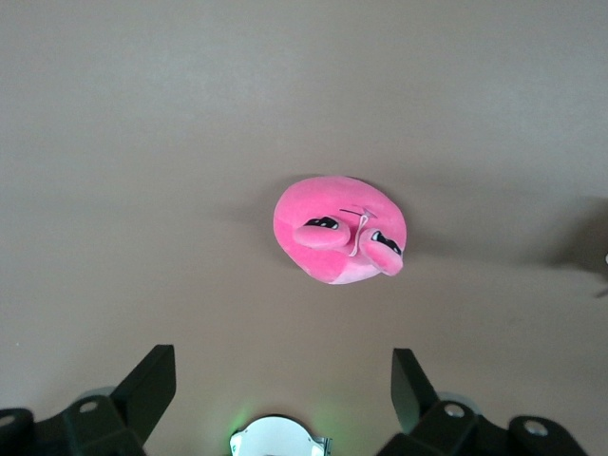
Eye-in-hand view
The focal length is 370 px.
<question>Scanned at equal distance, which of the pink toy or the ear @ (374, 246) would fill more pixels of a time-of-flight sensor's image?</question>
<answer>the pink toy</answer>
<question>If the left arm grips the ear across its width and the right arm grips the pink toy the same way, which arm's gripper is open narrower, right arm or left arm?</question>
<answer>left arm</answer>
